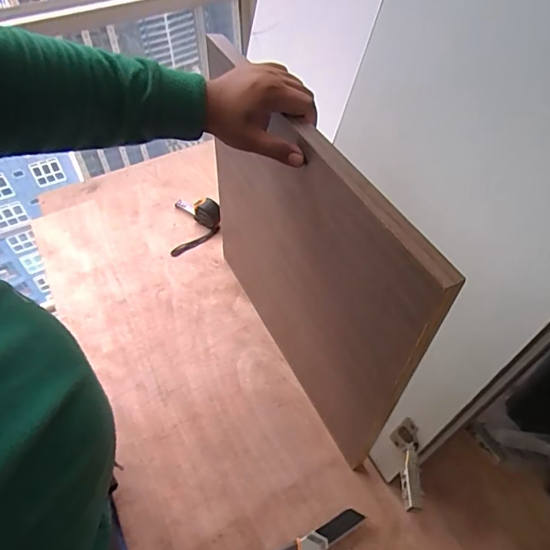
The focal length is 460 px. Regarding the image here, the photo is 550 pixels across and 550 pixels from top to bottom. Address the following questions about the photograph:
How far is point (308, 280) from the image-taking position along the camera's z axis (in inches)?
23.08

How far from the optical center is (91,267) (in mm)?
922

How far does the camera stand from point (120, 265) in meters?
0.920

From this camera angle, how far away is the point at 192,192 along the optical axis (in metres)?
1.055

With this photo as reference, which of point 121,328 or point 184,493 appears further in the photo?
point 121,328

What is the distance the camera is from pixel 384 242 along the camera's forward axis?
387 mm

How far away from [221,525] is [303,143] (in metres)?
0.513

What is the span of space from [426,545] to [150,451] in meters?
0.409

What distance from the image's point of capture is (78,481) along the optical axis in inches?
13.12

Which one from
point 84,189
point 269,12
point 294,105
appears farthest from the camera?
point 84,189

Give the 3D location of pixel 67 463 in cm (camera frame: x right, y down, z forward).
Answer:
(-14.3, 13.0, 31.5)

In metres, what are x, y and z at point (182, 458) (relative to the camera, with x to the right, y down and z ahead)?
(-0.139, 0.275, 0.686)

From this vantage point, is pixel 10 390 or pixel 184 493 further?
pixel 184 493

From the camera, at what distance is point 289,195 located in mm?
534

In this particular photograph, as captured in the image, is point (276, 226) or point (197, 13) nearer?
point (276, 226)

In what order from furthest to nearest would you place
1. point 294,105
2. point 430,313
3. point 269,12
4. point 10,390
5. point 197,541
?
1. point 269,12
2. point 197,541
3. point 294,105
4. point 430,313
5. point 10,390

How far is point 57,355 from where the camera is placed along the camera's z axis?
1.157ft

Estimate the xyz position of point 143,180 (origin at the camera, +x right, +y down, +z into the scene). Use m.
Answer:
(-0.314, -0.226, 1.090)

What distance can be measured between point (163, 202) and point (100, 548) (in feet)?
2.341

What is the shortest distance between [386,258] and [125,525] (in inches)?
20.67

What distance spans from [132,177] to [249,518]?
791 mm

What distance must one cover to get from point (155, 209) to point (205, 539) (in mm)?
662

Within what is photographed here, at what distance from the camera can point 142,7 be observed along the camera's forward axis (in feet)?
3.738
